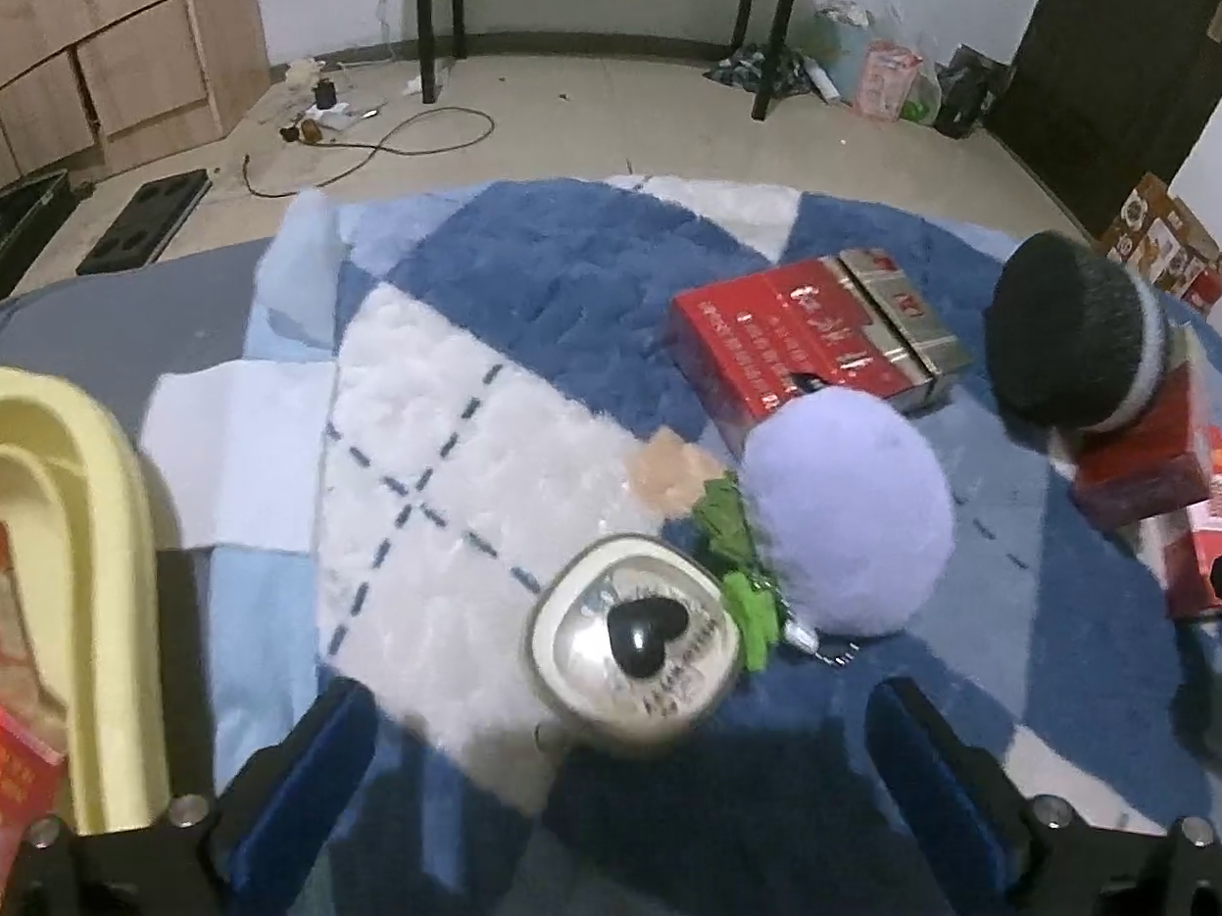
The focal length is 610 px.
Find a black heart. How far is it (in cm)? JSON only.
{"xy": [651, 622], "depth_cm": 11.7}
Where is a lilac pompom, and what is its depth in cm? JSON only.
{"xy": [847, 494], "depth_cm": 12.4}
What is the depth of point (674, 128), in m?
1.198
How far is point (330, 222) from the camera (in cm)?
17.3
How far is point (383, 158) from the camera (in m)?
1.025
